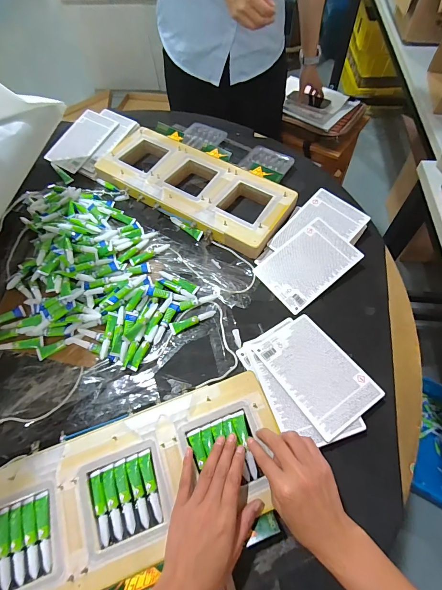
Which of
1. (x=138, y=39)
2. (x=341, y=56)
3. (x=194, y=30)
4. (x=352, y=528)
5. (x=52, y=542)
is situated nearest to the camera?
(x=352, y=528)

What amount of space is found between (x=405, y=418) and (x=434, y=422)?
35.23 inches

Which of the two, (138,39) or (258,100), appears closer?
(258,100)

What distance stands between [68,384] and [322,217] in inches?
21.18

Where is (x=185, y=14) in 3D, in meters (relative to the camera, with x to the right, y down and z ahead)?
(-0.083, -0.664, 0.732)

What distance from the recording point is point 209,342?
521 mm

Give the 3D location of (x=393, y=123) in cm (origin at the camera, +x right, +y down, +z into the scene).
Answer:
(114.4, -113.8, 205.4)

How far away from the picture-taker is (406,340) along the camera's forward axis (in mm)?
517

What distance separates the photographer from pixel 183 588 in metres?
0.307

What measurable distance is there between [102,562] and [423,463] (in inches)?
46.02

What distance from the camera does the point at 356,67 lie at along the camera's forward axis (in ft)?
6.374

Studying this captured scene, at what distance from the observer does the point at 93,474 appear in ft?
1.322

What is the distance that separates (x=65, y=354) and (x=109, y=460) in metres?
0.193

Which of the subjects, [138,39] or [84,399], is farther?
[138,39]

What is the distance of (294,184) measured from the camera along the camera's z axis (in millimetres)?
675

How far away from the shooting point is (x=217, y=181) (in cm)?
65.0

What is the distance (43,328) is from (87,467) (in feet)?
0.789

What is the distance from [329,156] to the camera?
40.84 inches

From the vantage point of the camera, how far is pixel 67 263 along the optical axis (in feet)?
1.855

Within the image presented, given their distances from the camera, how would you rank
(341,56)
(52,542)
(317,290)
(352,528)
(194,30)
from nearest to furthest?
(352,528) < (52,542) < (317,290) < (194,30) < (341,56)

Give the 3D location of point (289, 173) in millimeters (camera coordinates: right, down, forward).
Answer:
(152, -271, 689)

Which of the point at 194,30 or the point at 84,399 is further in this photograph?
the point at 194,30

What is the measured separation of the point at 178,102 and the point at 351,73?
68.17 inches
